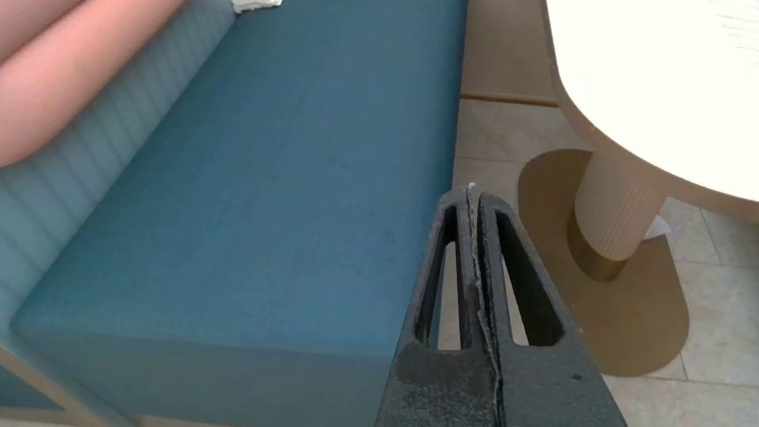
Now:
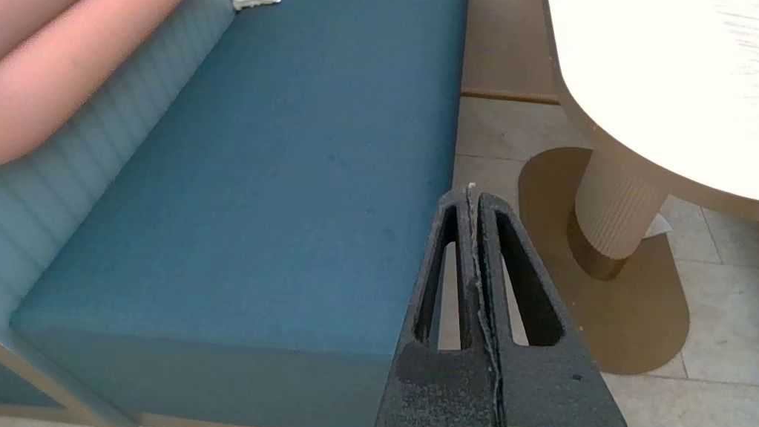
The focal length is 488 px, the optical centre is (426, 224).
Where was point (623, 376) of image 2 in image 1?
[623, 378]
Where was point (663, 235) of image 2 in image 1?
[663, 237]
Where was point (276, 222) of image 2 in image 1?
[276, 224]
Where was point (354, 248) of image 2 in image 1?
[354, 250]
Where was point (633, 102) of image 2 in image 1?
[631, 104]
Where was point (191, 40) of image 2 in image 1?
[192, 43]
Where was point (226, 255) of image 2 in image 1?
[227, 257]
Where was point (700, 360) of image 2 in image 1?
[700, 362]
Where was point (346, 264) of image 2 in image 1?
[346, 266]
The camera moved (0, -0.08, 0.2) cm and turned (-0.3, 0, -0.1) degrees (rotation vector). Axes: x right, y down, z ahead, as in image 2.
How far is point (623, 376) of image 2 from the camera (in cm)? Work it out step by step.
Match in image 1: (623, 378)
Lens distortion: small
Without the rotation = (623, 378) rotated by (0.3, 0, 0.1) degrees = (622, 376)
Disparity in x = 622 - 623 = -1 px, too small to triangulate
Estimated depth ≈ 107.2 cm
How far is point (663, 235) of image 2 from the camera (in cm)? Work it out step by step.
Match in image 1: (663, 237)
Lens distortion: small
Without the rotation = (663, 237) rotated by (0.3, 0, 0.1) degrees = (663, 235)
Disparity in x = 663 - 663 = 0 px, too small to triangulate
Estimated depth ≈ 131.3 cm
